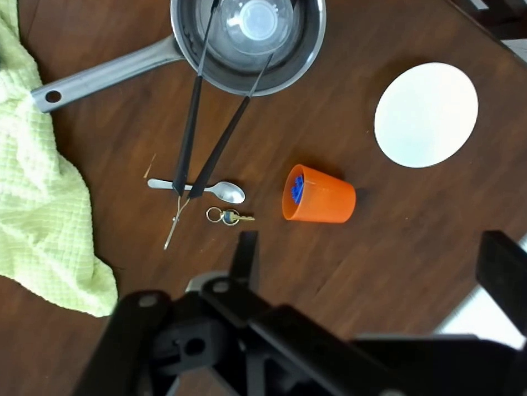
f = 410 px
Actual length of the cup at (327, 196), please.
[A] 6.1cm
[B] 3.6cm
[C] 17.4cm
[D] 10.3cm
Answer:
[D]
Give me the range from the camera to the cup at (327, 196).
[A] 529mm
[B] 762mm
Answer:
[A]
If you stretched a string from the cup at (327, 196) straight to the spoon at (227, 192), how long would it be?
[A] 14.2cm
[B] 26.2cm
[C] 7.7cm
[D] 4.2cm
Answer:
[A]
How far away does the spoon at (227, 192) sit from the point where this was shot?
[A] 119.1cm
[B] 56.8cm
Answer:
[B]
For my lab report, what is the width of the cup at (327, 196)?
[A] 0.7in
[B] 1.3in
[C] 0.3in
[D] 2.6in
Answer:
[D]
